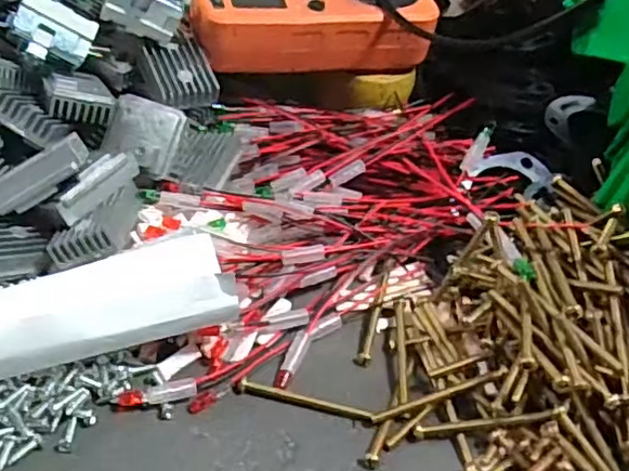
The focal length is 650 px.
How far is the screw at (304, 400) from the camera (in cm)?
25.3
